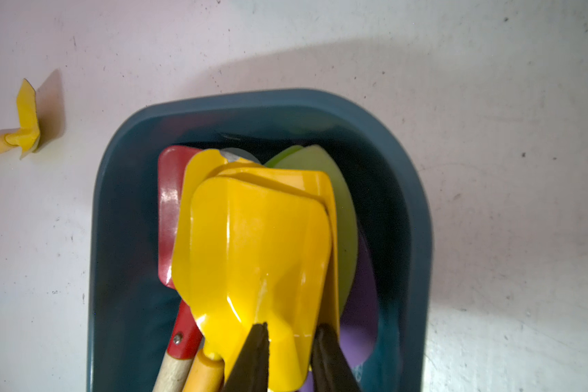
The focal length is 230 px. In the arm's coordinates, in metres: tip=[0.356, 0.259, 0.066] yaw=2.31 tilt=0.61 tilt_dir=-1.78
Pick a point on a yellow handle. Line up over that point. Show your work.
Yellow handle: pixel (201, 388)
Going straight down, the gripper lands at: (296, 337)
Gap right in the picture: about -0.057 m
Gap up in the picture: about -0.039 m
Picture right, in the arm's axes = (cos(yaw), sin(yaw)) = (cos(2.31), sin(2.31)) = (-0.674, 0.739)
Picture up, in the arm's axes = (-sin(yaw), cos(yaw)) = (-0.739, -0.674)
Move = gap right * picture right + gap up * picture up = -0.057 * (-0.674, 0.739) + (-0.039) * (-0.739, -0.674) = (0.067, -0.016) m
New position = tip + move = (0.356, 0.259) + (0.067, -0.016) = (0.423, 0.243) m
Length of the move = sqrt(0.067^2 + (-0.016)^2) = 0.069 m
Lined up before the move (within 0.02 m)? 0.069 >= 0.02, so no
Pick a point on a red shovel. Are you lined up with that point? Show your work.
Red shovel: pixel (176, 155)
Going straight down, the gripper lands at: (296, 337)
Gap right in the picture: about -0.079 m
Gap up in the picture: about 0.078 m
Picture right, in the arm's axes = (cos(yaw), sin(yaw)) = (cos(2.31), sin(2.31)) = (-0.674, 0.739)
Picture up, in the arm's axes = (-sin(yaw), cos(yaw)) = (-0.739, -0.674)
Move = gap right * picture right + gap up * picture up = -0.079 * (-0.674, 0.739) + 0.078 * (-0.739, -0.674) = (-0.004, -0.111) m
New position = tip + move = (0.356, 0.259) + (-0.004, -0.111) = (0.352, 0.148) m
Length of the move = sqrt((-0.004)^2 + (-0.111)^2) = 0.111 m
Lined up (within 0.02 m)? 0.111 >= 0.02, so no
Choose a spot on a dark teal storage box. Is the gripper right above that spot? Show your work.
Dark teal storage box: pixel (174, 124)
Going straight down, the gripper lands at: (296, 337)
Gap right in the picture: about -0.066 m
Gap up in the picture: about 0.089 m
Picture right, in the arm's axes = (cos(yaw), sin(yaw)) = (cos(2.31), sin(2.31)) = (-0.674, 0.739)
Picture up, in the arm's axes = (-sin(yaw), cos(yaw)) = (-0.739, -0.674)
Move = gap right * picture right + gap up * picture up = -0.066 * (-0.674, 0.739) + 0.089 * (-0.739, -0.674) = (-0.021, -0.109) m
New position = tip + move = (0.356, 0.259) + (-0.021, -0.109) = (0.335, 0.150) m
Length of the move = sqrt((-0.021)^2 + (-0.109)^2) = 0.111 m
Lined up (within 0.02 m)? 0.111 >= 0.02, so no
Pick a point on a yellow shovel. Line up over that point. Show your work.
Yellow shovel: pixel (25, 139)
Going straight down, the gripper lands at: (296, 337)
Gap right in the picture: about -0.343 m
Gap up in the picture: about 0.121 m
Picture right, in the arm's axes = (cos(yaw), sin(yaw)) = (cos(2.31), sin(2.31)) = (-0.674, 0.739)
Picture up, in the arm's axes = (-sin(yaw), cos(yaw)) = (-0.739, -0.674)
Move = gap right * picture right + gap up * picture up = -0.343 * (-0.674, 0.739) + 0.121 * (-0.739, -0.674) = (0.142, -0.335) m
New position = tip + move = (0.356, 0.259) + (0.142, -0.335) = (0.498, -0.076) m
Length of the move = sqrt(0.142^2 + (-0.335)^2) = 0.364 m
Lined up before the move (within 0.02 m)? 0.364 >= 0.02, so no
